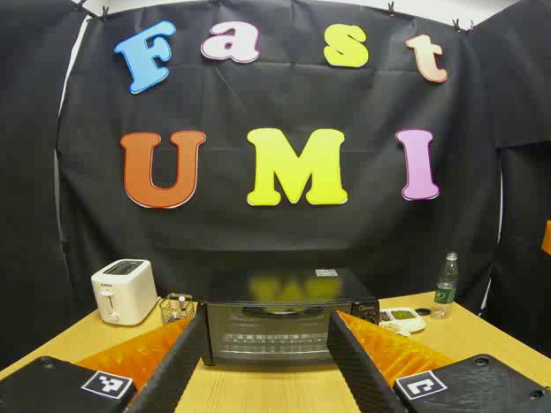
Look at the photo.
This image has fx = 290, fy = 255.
**Question:** Range to the white toaster near x=123, y=292? In centimetres, please. No need to be exact. Just the number.
**Answer:** 56

**Question:** How far into the scene is the closed electric oven near x=288, y=317, counting from the camera? In centimetres, please. No need to be exact. Just the number.
**Answer:** 43

**Question:** Can you tell how far the bottle near x=445, y=285 is from the camera? In centimetres, please. No need to be exact. Just the number.
**Answer:** 58

**Question:** Given pixel x=439, y=68 and pixel x=54, y=269, return the one closer to the camera.
**Answer:** pixel x=54, y=269

**Question:** So how far away from us is pixel x=399, y=263 in this picture? In centimetres, please. No need to be exact. Just the number.
**Answer:** 87

**Question:** Distance between the bottle near x=445, y=285 and the white toaster near x=123, y=292 please
In centimetres, please. No need to be exact. Just the number.
**Answer:** 77

**Question:** Are the camera and pixel x=81, y=218 separated by more than 37 centimetres?
**Answer:** Yep

